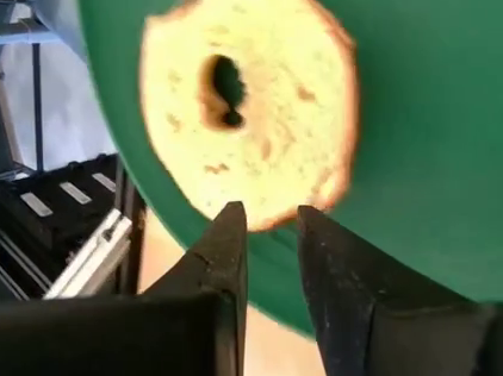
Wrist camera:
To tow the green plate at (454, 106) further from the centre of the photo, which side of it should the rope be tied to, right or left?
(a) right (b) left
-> a
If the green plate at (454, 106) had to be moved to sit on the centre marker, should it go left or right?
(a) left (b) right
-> a
